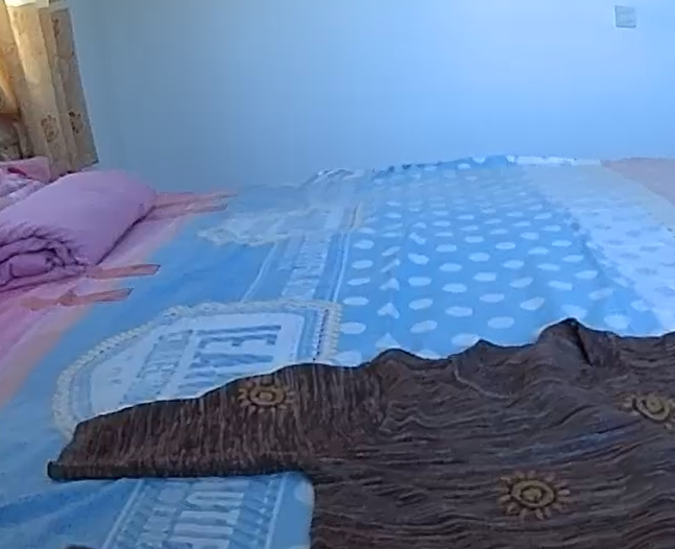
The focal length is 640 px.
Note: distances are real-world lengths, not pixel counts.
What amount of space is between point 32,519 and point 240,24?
2254 millimetres

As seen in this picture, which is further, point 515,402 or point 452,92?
point 452,92

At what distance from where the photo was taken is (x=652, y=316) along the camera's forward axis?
0.656 m

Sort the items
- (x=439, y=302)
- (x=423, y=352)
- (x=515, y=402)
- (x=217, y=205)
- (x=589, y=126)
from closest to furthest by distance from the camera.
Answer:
(x=515, y=402), (x=423, y=352), (x=439, y=302), (x=217, y=205), (x=589, y=126)

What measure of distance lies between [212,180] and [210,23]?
2.114 feet

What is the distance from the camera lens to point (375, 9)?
2.307 metres

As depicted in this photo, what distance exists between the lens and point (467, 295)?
0.785 meters

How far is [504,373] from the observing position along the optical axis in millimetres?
582

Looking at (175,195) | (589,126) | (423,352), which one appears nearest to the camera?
(423,352)

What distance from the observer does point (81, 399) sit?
638 millimetres

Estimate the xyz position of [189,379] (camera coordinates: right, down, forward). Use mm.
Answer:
(-158, 108, 657)

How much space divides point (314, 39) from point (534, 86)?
86.6 cm

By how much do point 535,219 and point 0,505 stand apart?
91.0cm

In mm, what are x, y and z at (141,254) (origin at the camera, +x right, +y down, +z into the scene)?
(-363, -44, 1147)

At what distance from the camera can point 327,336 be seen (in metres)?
0.713

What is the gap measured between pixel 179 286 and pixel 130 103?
1.817 meters

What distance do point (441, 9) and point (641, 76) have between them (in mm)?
836

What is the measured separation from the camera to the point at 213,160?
2536 mm

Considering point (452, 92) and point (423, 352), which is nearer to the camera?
point (423, 352)

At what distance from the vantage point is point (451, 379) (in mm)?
581

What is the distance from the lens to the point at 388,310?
76.7 cm

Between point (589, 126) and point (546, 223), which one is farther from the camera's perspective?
point (589, 126)

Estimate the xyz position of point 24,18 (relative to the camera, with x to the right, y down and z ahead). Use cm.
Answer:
(-89.2, -76.0, 157.0)
